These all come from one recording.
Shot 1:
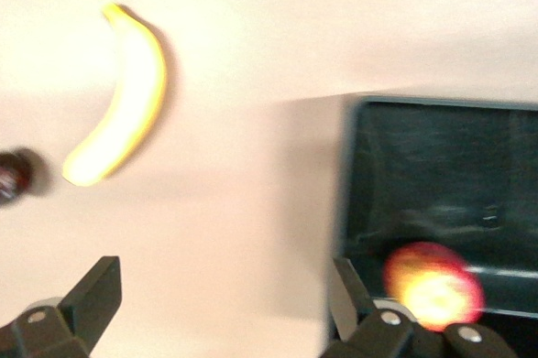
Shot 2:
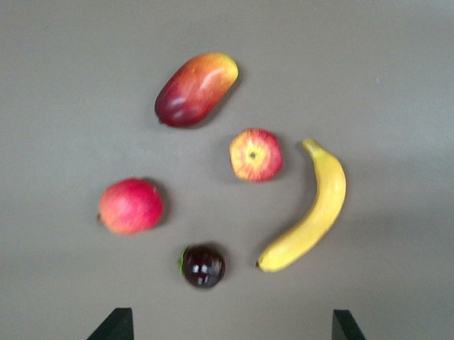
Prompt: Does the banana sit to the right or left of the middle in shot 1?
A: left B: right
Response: A

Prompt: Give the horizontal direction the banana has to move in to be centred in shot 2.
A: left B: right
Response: A

